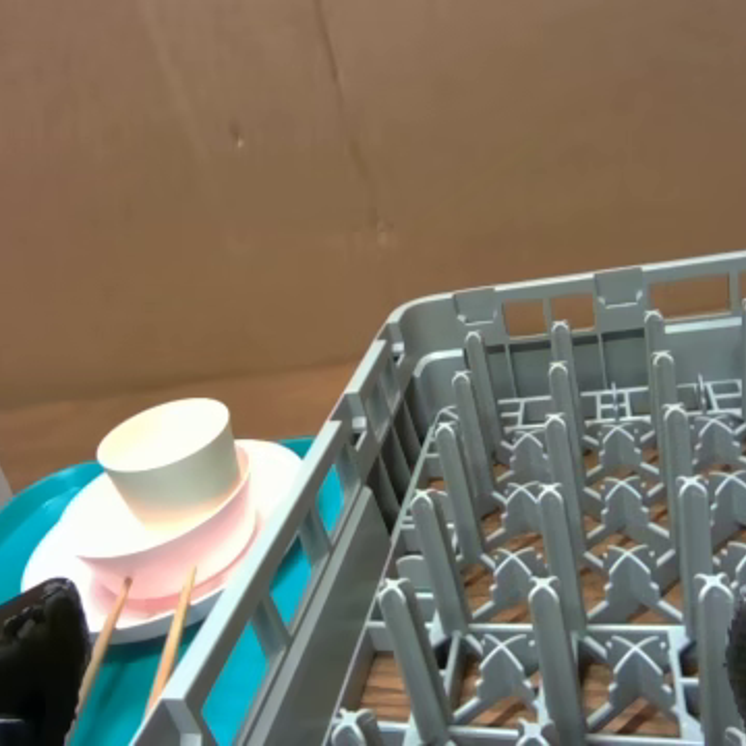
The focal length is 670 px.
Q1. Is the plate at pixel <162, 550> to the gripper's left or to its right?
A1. left

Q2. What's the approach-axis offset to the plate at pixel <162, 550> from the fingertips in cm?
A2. 21.7

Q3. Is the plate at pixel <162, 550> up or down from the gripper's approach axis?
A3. down

